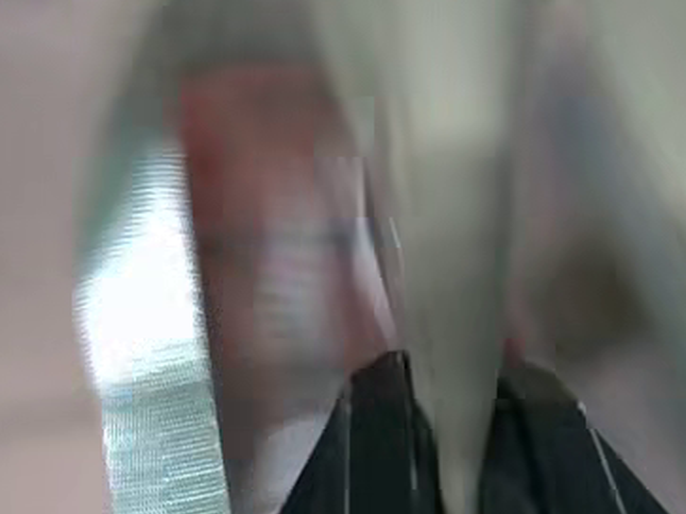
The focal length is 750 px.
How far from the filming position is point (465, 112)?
6.7cm

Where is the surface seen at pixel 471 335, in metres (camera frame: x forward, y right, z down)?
(0.068, 0.012, 0.007)

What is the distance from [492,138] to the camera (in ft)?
0.221

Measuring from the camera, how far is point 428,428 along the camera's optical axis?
0.070 meters

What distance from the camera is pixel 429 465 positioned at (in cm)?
6.6

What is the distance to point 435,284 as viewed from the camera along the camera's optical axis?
0.067m

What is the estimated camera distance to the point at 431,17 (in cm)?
6.9

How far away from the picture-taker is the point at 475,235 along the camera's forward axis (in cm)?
6.7

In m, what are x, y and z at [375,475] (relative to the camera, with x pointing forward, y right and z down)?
(0.064, 0.003, 0.019)

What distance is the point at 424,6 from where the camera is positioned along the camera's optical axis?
70 mm

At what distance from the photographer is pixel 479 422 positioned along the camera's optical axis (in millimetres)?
68

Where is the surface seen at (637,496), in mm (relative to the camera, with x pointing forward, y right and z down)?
(64, 26, 21)
